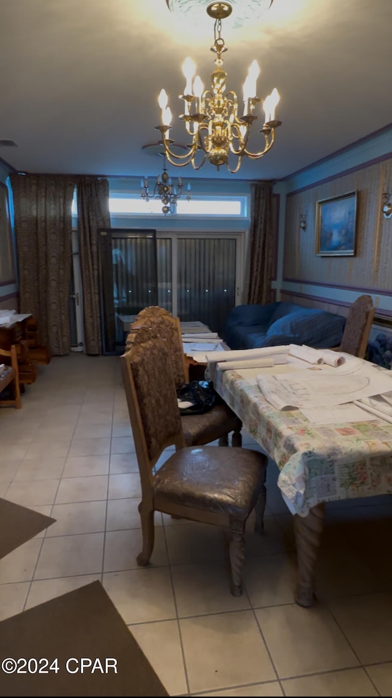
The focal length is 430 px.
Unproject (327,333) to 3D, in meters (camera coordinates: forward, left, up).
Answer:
(4.29, -1.32, 0.15)

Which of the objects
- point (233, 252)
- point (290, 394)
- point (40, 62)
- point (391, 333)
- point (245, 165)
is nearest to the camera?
point (290, 394)

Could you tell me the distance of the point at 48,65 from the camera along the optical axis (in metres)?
2.52

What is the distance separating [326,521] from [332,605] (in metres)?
0.58

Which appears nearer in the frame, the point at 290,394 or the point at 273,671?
the point at 273,671

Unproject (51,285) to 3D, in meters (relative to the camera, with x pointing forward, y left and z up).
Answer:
(5.79, 1.96, 0.86)

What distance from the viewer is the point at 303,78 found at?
2691mm

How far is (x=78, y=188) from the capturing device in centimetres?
566

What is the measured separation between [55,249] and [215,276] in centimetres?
231

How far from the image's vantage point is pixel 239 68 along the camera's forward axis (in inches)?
102

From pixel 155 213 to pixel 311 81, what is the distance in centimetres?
358

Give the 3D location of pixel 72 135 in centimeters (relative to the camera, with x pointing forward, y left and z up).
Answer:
(382, 110, 190)

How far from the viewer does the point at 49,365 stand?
18.1 feet

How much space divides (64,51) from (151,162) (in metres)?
2.52

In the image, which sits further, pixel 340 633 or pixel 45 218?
pixel 45 218

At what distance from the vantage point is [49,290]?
19.0 ft

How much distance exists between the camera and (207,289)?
6.48m

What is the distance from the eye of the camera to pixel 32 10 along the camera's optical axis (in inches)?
77.9

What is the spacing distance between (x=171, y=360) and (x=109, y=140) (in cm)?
243

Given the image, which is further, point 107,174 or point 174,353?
point 107,174

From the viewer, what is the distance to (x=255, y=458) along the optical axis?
1.97 m

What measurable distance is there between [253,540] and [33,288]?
4.77m

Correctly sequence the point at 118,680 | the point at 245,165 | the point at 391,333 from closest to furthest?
1. the point at 118,680
2. the point at 391,333
3. the point at 245,165
